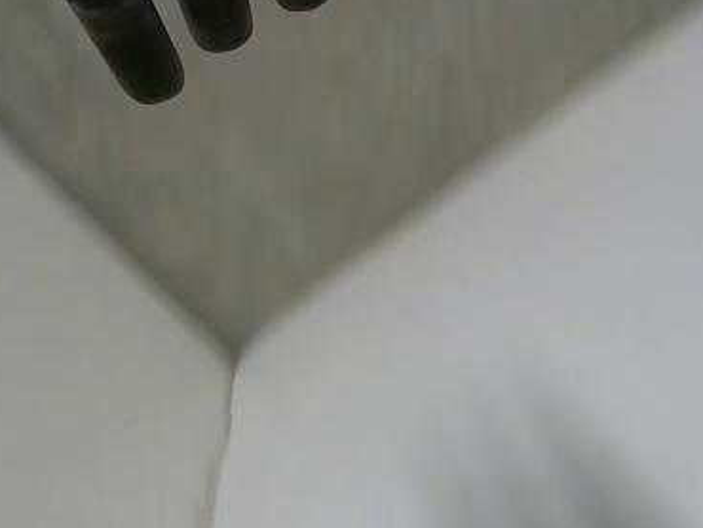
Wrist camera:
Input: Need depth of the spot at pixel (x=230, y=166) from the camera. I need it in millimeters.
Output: 735 mm
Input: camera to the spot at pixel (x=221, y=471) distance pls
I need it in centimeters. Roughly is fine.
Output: 61 cm
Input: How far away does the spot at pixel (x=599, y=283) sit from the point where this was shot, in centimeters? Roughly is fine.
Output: 46 cm
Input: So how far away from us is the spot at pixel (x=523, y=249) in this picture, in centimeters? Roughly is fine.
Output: 55 cm
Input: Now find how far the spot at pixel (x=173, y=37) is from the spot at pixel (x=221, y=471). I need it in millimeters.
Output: 379 mm
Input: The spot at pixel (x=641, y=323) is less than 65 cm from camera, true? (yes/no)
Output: yes
